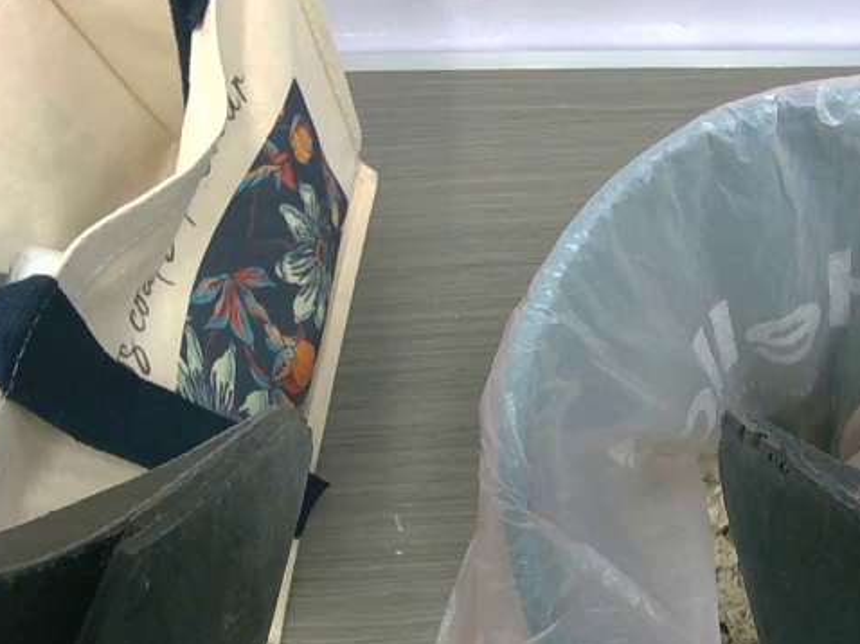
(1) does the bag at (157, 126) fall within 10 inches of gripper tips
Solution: No
